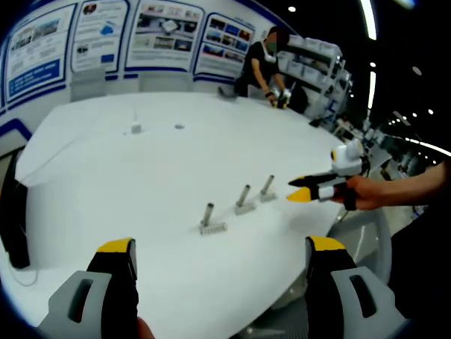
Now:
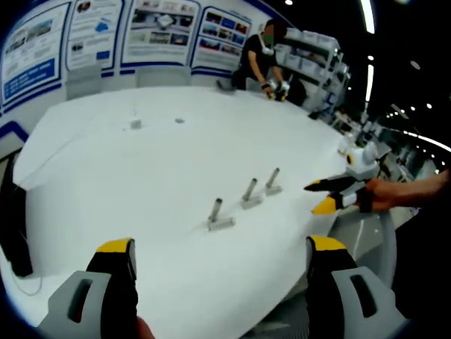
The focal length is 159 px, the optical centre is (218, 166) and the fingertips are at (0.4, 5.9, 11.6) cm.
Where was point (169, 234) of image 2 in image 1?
[163, 236]
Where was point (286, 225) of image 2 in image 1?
[281, 231]
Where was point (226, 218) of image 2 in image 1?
[218, 223]
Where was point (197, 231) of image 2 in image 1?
[191, 234]
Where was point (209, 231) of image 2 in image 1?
[202, 235]
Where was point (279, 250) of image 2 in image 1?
[271, 255]
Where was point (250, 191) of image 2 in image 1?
[243, 197]
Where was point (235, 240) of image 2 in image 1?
[229, 243]
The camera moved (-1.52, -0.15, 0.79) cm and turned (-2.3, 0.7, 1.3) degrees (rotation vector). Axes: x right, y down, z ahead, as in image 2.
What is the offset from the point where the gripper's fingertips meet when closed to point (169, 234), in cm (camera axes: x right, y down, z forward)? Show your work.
Match in image 1: (163, 236)
Lens distortion: too large to triangulate
Estimated depth ~ 24.3 cm
Right of the camera ~ -8.3 cm
Down from the camera ~ 11.6 cm
From the fingertips = (right, down, depth) - fingertips = (-8.3, 11.6, 24.3) - (0.4, 5.9, 11.6) = (-8.7, 5.7, 12.7) cm
Is that point where the fingertips would close? no
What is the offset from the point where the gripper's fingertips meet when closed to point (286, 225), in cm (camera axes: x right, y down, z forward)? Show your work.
Match in image 1: (281, 231)
Lens distortion: too large to triangulate
Estimated depth ~ 31.0 cm
Right of the camera ~ 15.0 cm
Down from the camera ~ 12.9 cm
From the fingertips = (right, down, depth) - fingertips = (15.0, 12.9, 31.0) - (0.4, 5.9, 11.6) = (14.6, 7.0, 19.4) cm
Is that point where the fingertips would close? no
